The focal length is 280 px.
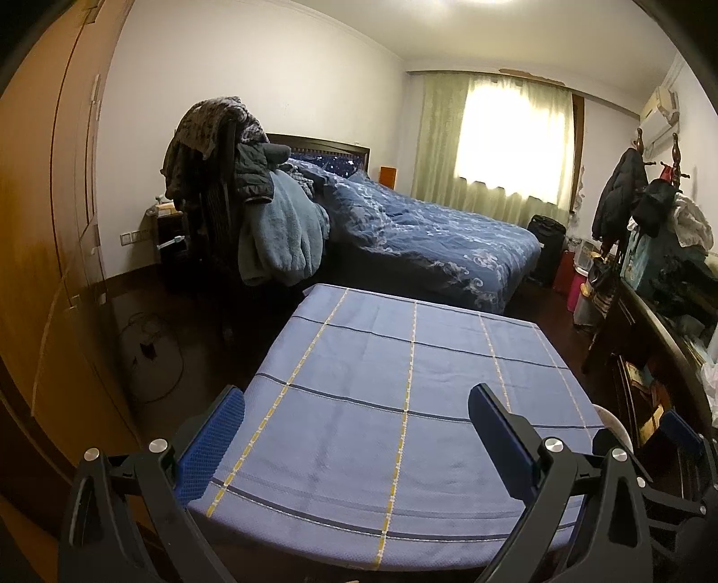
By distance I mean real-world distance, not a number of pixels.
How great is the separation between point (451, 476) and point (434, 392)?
136 mm

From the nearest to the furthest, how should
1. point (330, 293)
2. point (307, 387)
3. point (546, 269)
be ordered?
point (307, 387), point (330, 293), point (546, 269)

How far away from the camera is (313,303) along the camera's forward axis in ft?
1.838

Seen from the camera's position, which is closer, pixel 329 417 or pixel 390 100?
pixel 329 417

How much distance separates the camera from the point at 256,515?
18.8cm

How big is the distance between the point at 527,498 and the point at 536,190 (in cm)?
346.3

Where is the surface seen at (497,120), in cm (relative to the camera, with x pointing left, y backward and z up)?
(-173.3, -240.7, 226.3)

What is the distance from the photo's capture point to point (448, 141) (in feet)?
9.566

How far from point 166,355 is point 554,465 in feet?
4.400

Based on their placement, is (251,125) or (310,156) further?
(310,156)

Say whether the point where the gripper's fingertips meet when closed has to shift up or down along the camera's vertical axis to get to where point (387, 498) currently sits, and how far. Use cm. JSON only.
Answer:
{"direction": "down", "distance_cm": 15.2}

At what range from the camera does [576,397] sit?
0.358m

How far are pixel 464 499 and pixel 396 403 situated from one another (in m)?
0.157

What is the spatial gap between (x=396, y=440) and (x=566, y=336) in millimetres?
2073

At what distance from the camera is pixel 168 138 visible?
4.491ft

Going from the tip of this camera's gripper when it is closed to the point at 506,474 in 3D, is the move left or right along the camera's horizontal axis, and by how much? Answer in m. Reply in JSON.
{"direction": "right", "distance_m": 0.050}

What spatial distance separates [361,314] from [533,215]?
292.1 centimetres

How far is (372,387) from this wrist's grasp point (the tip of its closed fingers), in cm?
24.8

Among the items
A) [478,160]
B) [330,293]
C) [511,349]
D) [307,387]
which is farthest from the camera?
[478,160]

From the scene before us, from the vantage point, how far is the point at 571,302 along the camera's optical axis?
205.2cm

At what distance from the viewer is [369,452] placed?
27.2 centimetres

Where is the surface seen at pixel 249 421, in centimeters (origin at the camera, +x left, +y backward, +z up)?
(12.2, -28.6, -13.2)

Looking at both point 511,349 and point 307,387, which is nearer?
point 307,387

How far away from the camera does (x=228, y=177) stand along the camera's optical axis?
0.654 meters

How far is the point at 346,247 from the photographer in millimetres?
973

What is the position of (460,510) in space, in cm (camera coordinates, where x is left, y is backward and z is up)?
(-10.8, -20.8, -20.5)

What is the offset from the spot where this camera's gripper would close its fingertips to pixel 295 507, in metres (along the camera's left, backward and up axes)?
(0.055, -0.073, -0.152)
